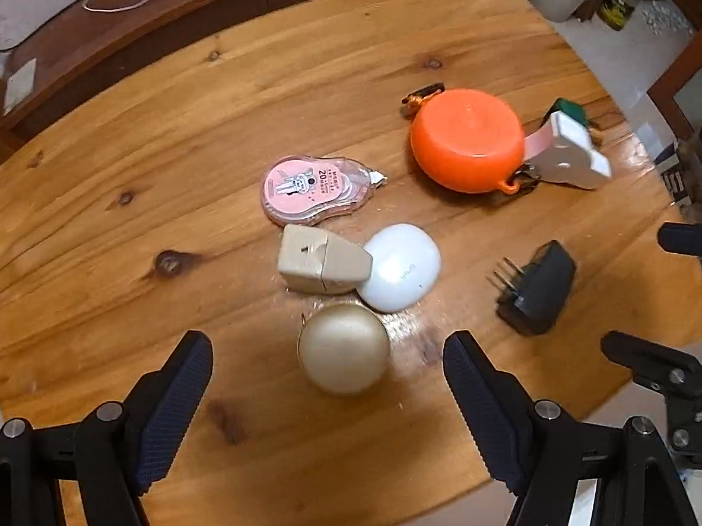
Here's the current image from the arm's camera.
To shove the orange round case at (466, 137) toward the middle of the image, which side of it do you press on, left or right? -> Right
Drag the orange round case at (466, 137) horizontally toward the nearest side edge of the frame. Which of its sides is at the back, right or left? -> Left
